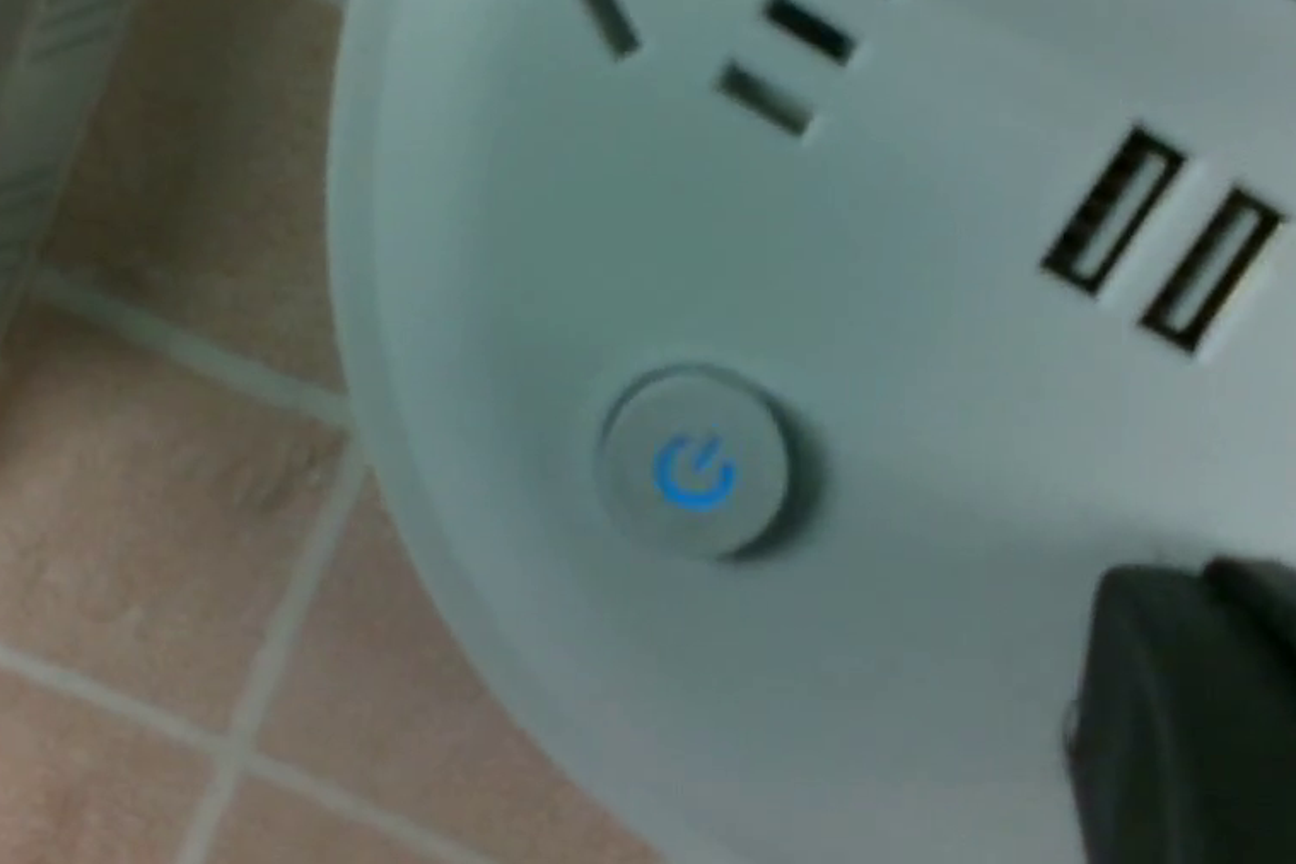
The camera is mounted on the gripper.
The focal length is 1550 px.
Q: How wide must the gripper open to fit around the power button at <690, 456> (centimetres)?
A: 1.5 cm
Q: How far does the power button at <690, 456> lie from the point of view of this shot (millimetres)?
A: 123 mm
